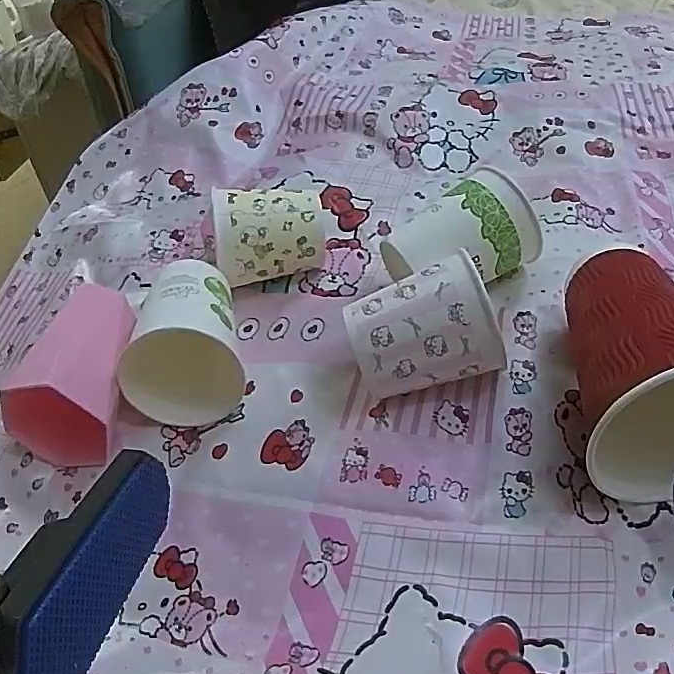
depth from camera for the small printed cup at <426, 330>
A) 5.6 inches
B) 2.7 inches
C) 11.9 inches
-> C)
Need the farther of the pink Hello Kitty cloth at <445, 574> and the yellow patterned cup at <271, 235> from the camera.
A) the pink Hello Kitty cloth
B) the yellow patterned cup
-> B)
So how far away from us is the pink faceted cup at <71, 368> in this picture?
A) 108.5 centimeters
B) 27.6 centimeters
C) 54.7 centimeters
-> B)
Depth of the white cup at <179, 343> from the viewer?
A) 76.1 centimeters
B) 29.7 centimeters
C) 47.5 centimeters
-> B)
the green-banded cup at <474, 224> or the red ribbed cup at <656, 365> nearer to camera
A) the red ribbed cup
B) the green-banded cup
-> A)
